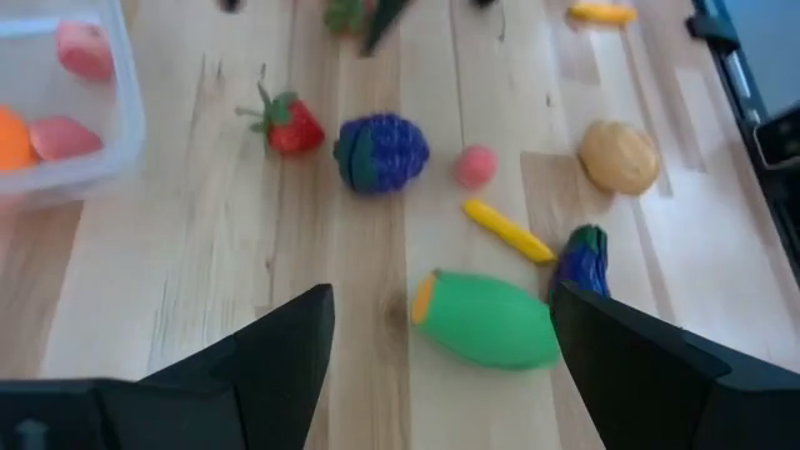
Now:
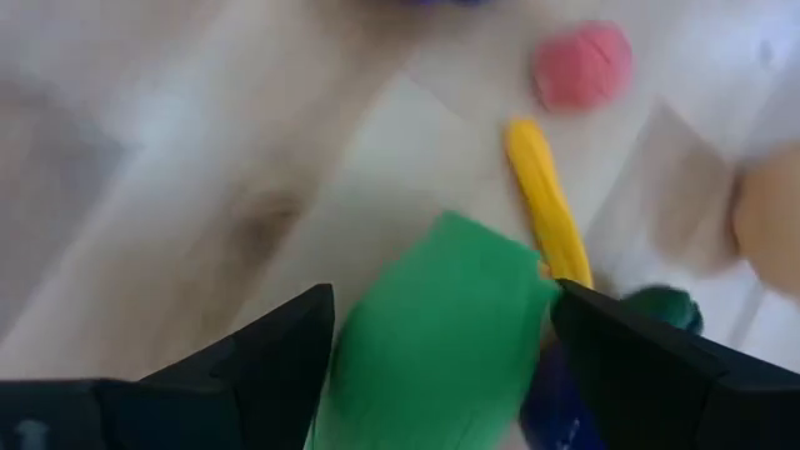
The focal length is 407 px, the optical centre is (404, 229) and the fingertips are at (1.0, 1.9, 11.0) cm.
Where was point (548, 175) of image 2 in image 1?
[494, 215]
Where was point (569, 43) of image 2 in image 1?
[463, 160]
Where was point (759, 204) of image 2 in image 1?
[597, 164]
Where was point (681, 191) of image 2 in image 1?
[559, 181]
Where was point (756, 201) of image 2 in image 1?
[595, 163]
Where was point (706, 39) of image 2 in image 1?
[517, 114]
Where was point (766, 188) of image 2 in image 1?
[591, 156]
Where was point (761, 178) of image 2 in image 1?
[587, 151]
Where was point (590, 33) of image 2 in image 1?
[469, 152]
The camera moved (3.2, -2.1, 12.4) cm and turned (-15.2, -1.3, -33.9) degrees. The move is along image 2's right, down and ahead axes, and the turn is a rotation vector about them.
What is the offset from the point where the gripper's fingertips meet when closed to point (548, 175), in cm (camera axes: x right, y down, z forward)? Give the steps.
Same point in image 1: (494, 215)
Lens distortion: small, but the shift is too small to rely on once the turn is undone
Depth ~ 13.1 cm
Right of the camera = (x - centre x) * depth / focal length = (548 - 404) * 13.1 / 407 = 4.6 cm
Down from the camera = (y - centre y) * depth / focal length = (175 - 229) * 13.1 / 407 = -1.7 cm
Offset = (right, down, depth) - fingertips = (4.6, -1.7, 13.1) - (1.0, 1.9, 11.0) = (3.6, -3.6, 2.1) cm
If I closed now, would that point be between the fingertips? no
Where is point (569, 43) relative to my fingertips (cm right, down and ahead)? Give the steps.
Same point in image 1: (463, 160)
Lens distortion: small
Corrected for the turn = (463, 160) rotated by (15.2, 1.3, 33.9) degrees = (540, 100)
Shift in y = 100 - 43 = 57 px
Pixels from centre = 100 - 229 = -129 px
Depth = (focal length * move down - pixels from centre * move ahead) / shift = (407 * (-2.1) - (-129) * 12.4) / 57 = (-854.7 - (-1599.6)) / 57 = 744.9 / 57 = 13.1 cm
Right of the camera = (x - centre x) * depth / focal length = (569 - 404) * 13.1 / 407 = 5.3 cm
Down from the camera = (y - centre y) * depth / focal length = (43 - 229) * 13.1 / 407 = -6.0 cm
Offset = (right, down, depth) - fingertips = (5.3, -6.0, 13.1) - (1.0, 1.9, 11.0) = (4.3, -7.9, 2.1) cm
If I closed now, would that point be between the fingertips? no
